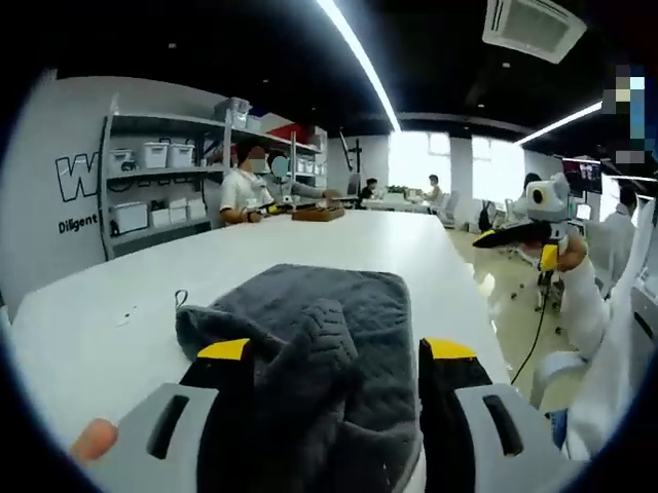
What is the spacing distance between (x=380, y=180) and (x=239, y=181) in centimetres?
518.4

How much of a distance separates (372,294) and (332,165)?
240.67 inches

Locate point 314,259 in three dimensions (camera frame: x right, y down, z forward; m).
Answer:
(-0.054, 0.037, 0.613)

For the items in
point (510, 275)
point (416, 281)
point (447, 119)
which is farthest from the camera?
point (447, 119)

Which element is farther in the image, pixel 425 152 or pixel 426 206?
pixel 425 152

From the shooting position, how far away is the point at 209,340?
21.7 centimetres

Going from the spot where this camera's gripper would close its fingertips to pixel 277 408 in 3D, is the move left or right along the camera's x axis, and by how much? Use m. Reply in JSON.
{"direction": "left", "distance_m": 0.039}

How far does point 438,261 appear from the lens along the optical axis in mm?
588

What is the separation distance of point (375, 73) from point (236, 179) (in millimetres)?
2445

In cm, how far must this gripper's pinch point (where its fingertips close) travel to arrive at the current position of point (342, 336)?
8.4

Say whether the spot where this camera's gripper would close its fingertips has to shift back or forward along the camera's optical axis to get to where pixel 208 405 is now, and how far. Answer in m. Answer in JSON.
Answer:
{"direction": "back", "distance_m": 0.074}

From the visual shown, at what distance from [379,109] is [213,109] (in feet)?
11.62

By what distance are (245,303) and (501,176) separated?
21.135 feet

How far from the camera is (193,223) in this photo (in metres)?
2.10

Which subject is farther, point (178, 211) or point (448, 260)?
point (178, 211)

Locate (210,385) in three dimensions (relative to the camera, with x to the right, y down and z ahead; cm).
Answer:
(-4.8, 5.4, 6.2)

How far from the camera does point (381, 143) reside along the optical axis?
18.952ft

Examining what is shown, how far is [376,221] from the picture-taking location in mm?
1332

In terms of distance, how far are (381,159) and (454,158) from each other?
2143 mm

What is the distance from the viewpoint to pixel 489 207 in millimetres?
4181

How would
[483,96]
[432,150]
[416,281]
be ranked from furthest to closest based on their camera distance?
[432,150], [483,96], [416,281]

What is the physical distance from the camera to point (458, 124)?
4505 mm

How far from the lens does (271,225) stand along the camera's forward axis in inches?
47.70

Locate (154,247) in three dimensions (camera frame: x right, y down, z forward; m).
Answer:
(-0.811, 0.003, 0.745)

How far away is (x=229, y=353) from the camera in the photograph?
8.7 cm

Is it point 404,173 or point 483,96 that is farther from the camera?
point 404,173

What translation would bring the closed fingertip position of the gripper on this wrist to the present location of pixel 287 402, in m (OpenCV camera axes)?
(-0.031, 0.066, 0.005)
